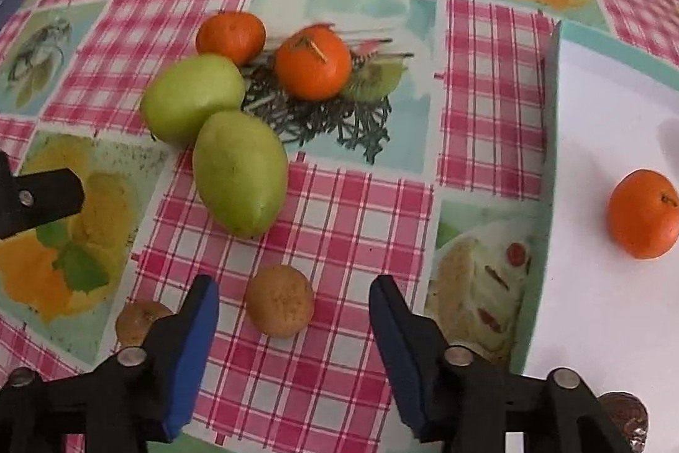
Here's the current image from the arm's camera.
Can you estimate how wide the orange at pixel (314, 61) actually is in mm? Roughly is fine.
35 mm

If you measured straight from the orange at pixel (314, 61) to the shallow mint-rimmed tray at pixel (590, 319) with a ruler, what would you get in mm? Roughly is fine.
169 mm

